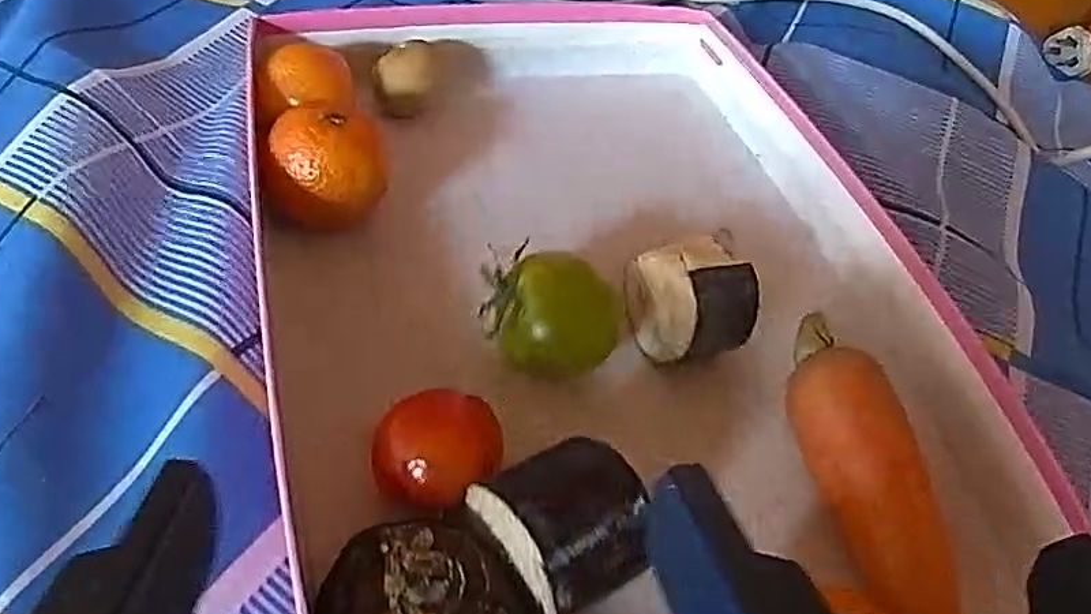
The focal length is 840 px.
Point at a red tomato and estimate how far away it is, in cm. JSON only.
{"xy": [435, 448], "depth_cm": 17.6}
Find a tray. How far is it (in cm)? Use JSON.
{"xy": [302, 339], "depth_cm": 21.8}
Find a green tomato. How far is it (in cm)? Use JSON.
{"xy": [557, 310], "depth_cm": 20.4}
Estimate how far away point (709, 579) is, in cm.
8.9
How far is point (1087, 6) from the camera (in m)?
0.400
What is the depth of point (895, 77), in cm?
35.1
